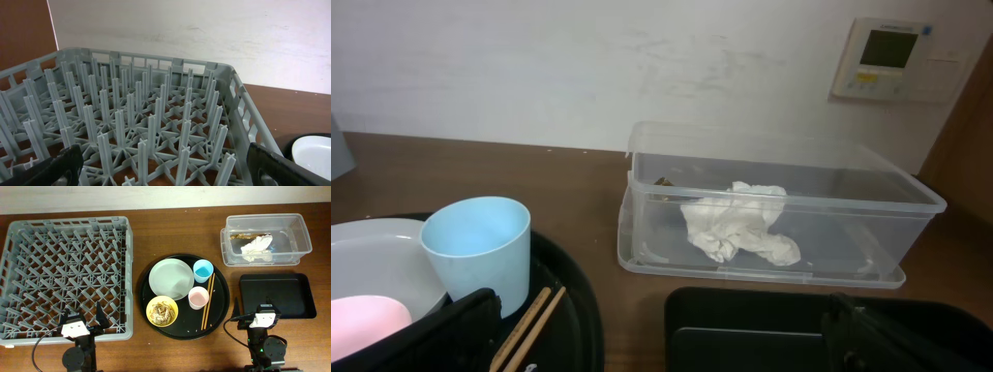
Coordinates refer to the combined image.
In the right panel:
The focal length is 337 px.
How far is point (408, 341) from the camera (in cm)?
6.4
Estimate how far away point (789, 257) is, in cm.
36.8
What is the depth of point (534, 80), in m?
0.56
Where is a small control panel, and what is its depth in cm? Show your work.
Position in the image: (890, 57)
Edge pixels: (841, 56), (924, 63)
Size in the image = sqrt((924 - 841)**2 + (63 - 56)**2) = 83 px
Physical size ~ 14.4 cm
Depth = focal length * physical size / size in the image = 337 * 14.4 / 83 = 58.5 cm
